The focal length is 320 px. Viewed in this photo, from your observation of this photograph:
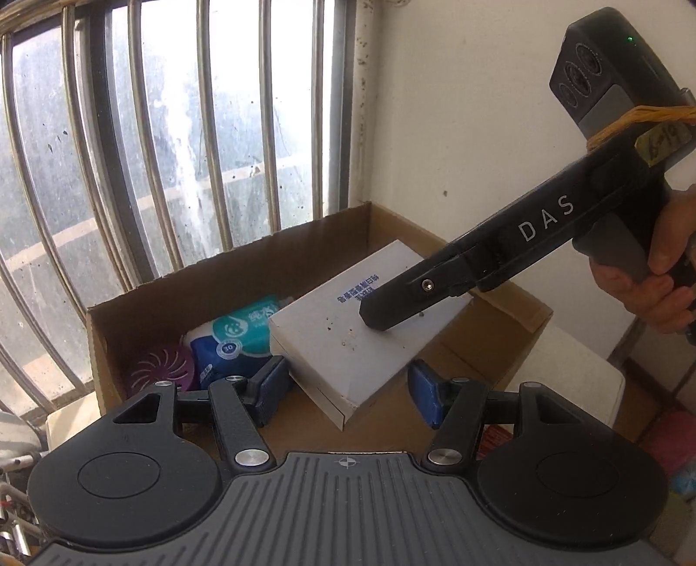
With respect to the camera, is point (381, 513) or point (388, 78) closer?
point (381, 513)

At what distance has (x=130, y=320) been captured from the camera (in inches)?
8.56

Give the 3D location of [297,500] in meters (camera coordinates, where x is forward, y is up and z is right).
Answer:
(0.047, -0.039, -0.010)

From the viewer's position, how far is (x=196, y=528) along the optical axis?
0.038m

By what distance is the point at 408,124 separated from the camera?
2.166ft

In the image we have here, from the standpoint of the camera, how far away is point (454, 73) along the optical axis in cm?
52.6

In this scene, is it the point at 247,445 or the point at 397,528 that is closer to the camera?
the point at 397,528

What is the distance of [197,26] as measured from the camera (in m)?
0.417

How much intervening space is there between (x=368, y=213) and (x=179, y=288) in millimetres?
212

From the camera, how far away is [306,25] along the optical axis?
0.557 m

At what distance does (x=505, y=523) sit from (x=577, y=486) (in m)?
0.018

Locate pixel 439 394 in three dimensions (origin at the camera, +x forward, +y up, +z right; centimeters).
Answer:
(9.4, -3.5, 2.7)

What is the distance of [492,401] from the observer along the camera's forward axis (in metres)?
0.086

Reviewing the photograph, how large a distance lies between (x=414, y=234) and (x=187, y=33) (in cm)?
57.8

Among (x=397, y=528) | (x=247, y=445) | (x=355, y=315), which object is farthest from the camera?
(x=355, y=315)

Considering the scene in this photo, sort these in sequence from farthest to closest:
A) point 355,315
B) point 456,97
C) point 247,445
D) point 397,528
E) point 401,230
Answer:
1. point 456,97
2. point 401,230
3. point 355,315
4. point 247,445
5. point 397,528

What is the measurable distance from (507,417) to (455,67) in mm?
654

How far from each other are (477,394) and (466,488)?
0.040 metres

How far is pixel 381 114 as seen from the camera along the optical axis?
692 millimetres

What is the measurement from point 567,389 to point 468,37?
61.1 centimetres

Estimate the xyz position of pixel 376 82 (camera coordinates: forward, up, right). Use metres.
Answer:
(0.641, 0.450, 0.056)

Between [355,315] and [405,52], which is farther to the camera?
[405,52]

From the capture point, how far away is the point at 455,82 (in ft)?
1.755
